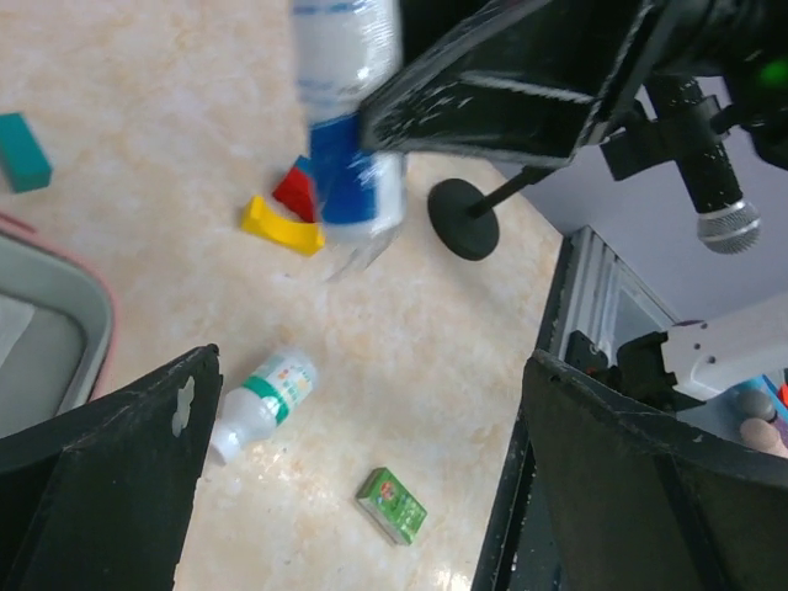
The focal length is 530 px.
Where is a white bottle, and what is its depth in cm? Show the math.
Location: (278, 384)
Opposite edges: (242, 386), (276, 425)
Size in the image = sqrt((276 - 242)**2 + (425 - 386)**2) = 52 px
True size ~ 3.8 cm
Depth = focal length * true size / size in the image = 530 * 3.8 / 52 = 38.7 cm
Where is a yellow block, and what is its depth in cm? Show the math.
Location: (297, 234)
Opposite edges: (245, 209), (320, 248)
Size in the image = sqrt((320 - 245)**2 + (248 - 209)**2) = 85 px
True size ~ 7.9 cm
Depth = focal length * true size / size in the image = 530 * 7.9 / 85 = 49.3 cm
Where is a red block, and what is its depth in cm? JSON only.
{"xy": [293, 193], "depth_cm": 50.9}
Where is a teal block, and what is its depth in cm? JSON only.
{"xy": [25, 165], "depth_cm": 37.6}
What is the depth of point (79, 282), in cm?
32.3
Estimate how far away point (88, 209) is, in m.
0.42
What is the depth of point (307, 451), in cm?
44.5
